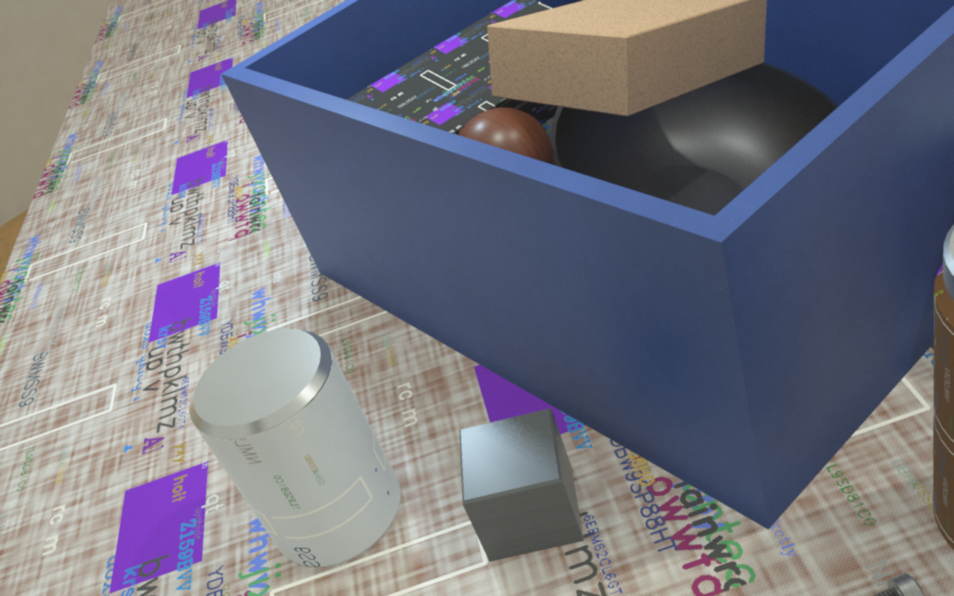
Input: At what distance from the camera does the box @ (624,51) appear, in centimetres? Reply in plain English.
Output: It's 48.3 centimetres away.
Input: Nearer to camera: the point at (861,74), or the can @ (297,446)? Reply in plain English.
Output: The can @ (297,446) sits closer.
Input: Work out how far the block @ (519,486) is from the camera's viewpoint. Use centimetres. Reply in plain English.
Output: I'd estimate 44.2 centimetres.
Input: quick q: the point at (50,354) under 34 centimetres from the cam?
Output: nope
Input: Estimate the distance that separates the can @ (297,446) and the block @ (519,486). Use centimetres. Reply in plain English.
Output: My estimate is 10.5 centimetres.
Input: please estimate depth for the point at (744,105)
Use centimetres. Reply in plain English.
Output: Around 64.4 centimetres.
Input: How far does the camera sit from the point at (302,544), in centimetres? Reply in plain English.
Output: Depth: 48.5 centimetres.
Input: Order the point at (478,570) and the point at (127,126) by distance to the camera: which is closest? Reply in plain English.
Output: It looks like the point at (478,570) is nearer.
